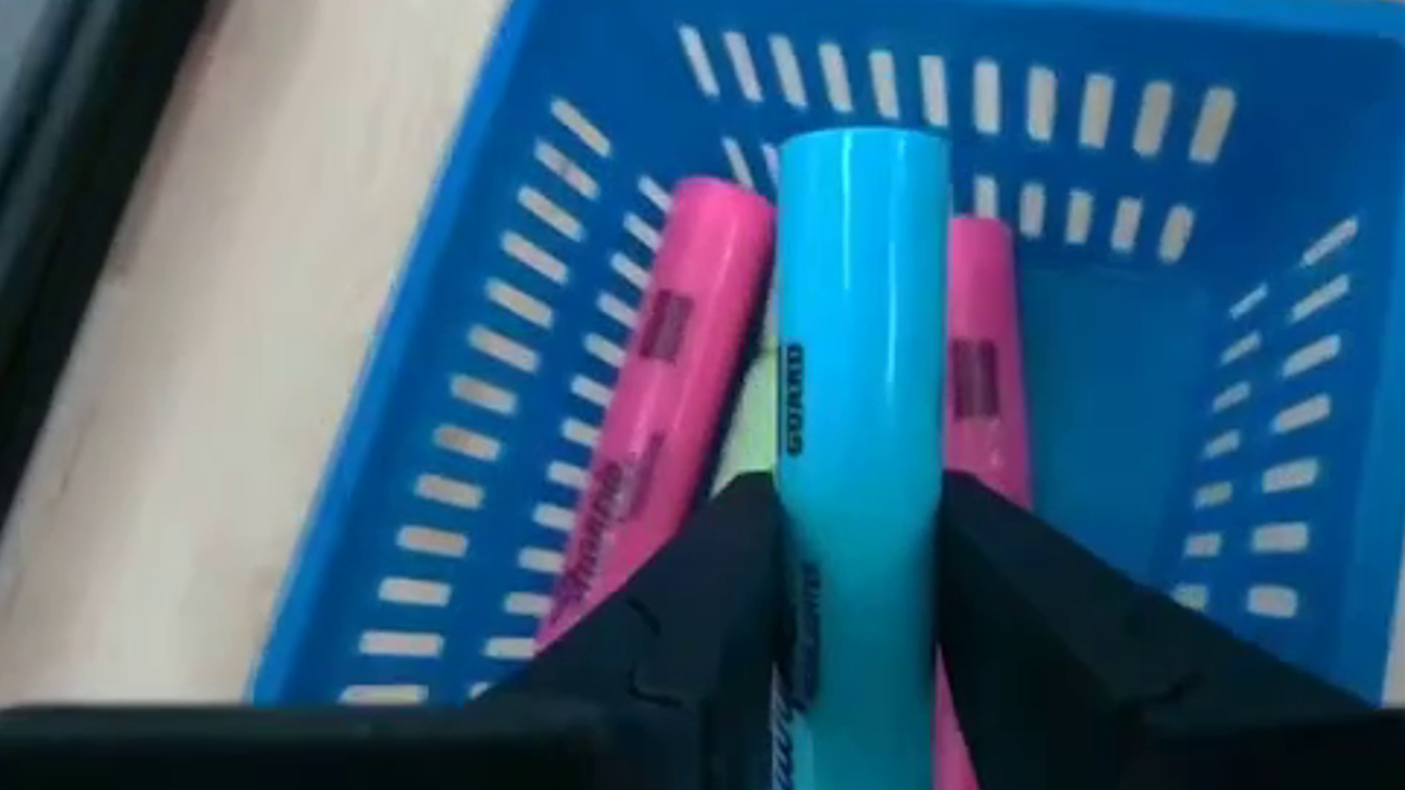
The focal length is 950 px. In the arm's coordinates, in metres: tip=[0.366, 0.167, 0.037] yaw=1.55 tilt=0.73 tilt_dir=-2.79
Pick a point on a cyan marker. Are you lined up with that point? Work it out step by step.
Cyan marker: pixel (852, 406)
Where the gripper would land if lowered vertically: (860, 521)
Gap right in the picture ≈ 0.005 m
Gap up in the picture ≈ 0.007 m
Picture right, in the arm's axes = (cos(yaw), sin(yaw)) = (cos(1.55), sin(1.55)) = (0.021, 1.000)
Picture up, in the arm's axes = (-sin(yaw), cos(yaw)) = (-1.000, 0.021)
Move = gap right · picture right + gap up · picture up = 0.005 · (0.021, 1.000) + 0.007 · (-1.000, 0.021) = (-0.007, 0.005) m
New position = tip + move = (0.366, 0.167) + (-0.007, 0.005) = (0.359, 0.172) m
Length of the move = √((-0.007)² + 0.005²) = 0.009 m
Lined up (within 0.02 m)? 0.009 < 0.02, so yes
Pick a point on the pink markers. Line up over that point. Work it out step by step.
Pink markers: pixel (651, 406)
Where the gripper would land if lowered vertically: (860, 521)
Gap right in the picture ≈ -0.037 m
Gap up in the picture ≈ 0.022 m
Picture right, in the arm's axes = (cos(yaw), sin(yaw)) = (cos(1.55), sin(1.55)) = (0.021, 1.000)
Picture up, in the arm's axes = (-sin(yaw), cos(yaw)) = (-1.000, 0.021)
Move = gap right · picture right + gap up · picture up = -0.037 · (0.021, 1.000) + 0.022 · (-1.000, 0.021) = (-0.023, -0.037) m
New position = tip + move = (0.366, 0.167) + (-0.023, -0.037) = (0.343, 0.130) m
Length of the move = √((-0.023)² + (-0.037)²) = 0.044 m
Lined up before the move (within 0.02 m)? 0.044 ≥ 0.02, so no
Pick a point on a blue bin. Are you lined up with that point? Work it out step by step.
Blue bin: pixel (1292, 202)
Where the gripper would land if lowered vertically: (860, 521)
Gap right in the picture ≈ 0.054 m
Gap up in the picture ≈ 0.039 m
Picture right, in the arm's axes = (cos(yaw), sin(yaw)) = (cos(1.55), sin(1.55)) = (0.021, 1.000)
Picture up, in the arm's axes = (-sin(yaw), cos(yaw)) = (-1.000, 0.021)
Move = gap right · picture right + gap up · picture up = 0.054 · (0.021, 1.000) + 0.039 · (-1.000, 0.021) = (-0.038, 0.055) m
New position = tip + move = (0.366, 0.167) + (-0.038, 0.055) = (0.328, 0.222) m
Length of the move = √((-0.038)² + 0.055²) = 0.067 m
Lined up (within 0.02 m)? 0.067 ≥ 0.02, so no
